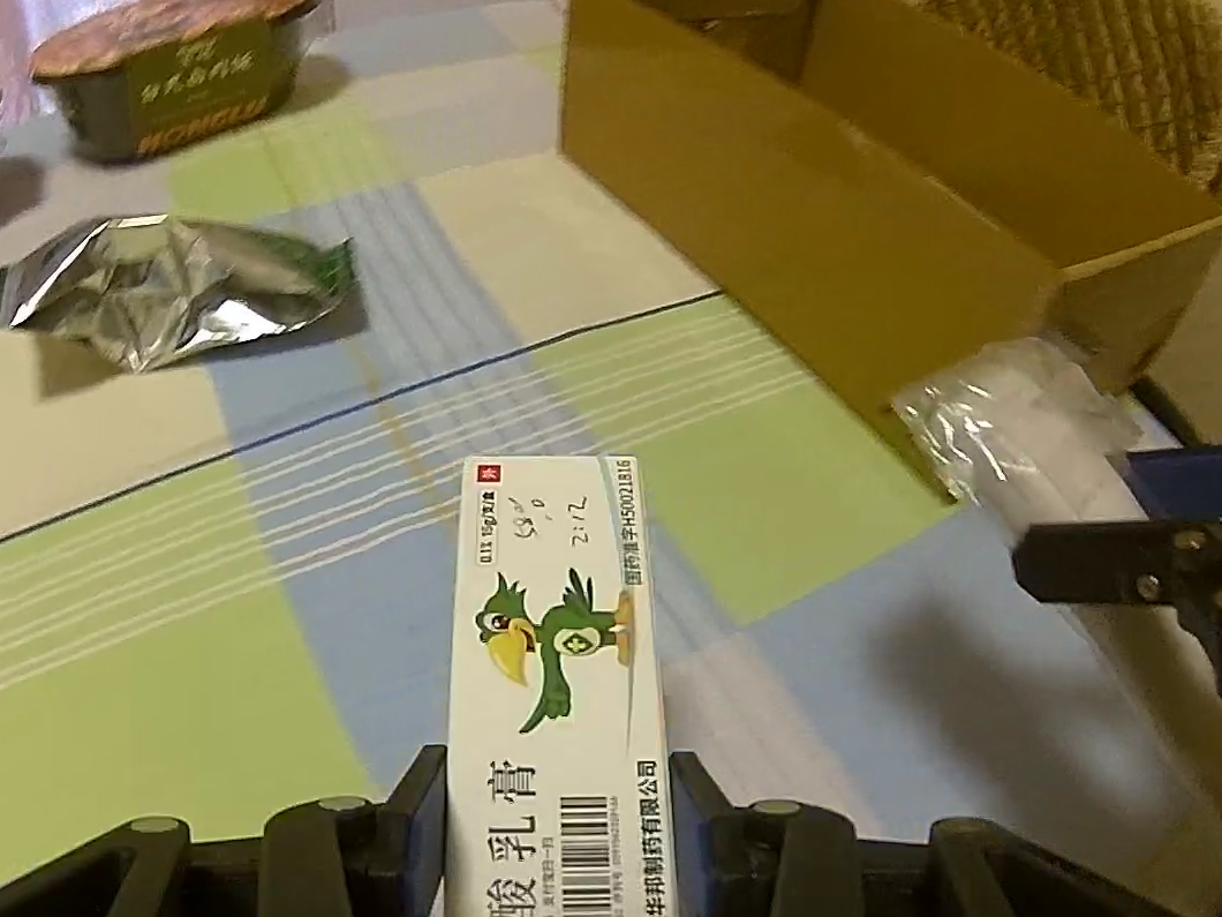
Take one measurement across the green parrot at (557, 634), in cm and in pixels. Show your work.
True span: about 2.7 cm
Endpoints: (494, 662), (629, 603)
Span in pixels = sqrt((629 - 494)^2 + (662 - 603)^2) = 147 px
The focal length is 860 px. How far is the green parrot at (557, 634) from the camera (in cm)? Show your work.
Depth = focal length * true span / span in pixels = 860 * 2.7 / 147 = 15.8 cm
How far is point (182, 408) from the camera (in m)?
0.365
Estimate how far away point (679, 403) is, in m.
0.386
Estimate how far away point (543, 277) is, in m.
0.433
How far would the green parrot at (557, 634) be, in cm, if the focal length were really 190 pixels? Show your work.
Depth = focal length * true span / span in pixels = 190 * 2.7 / 147 = 3.5 cm
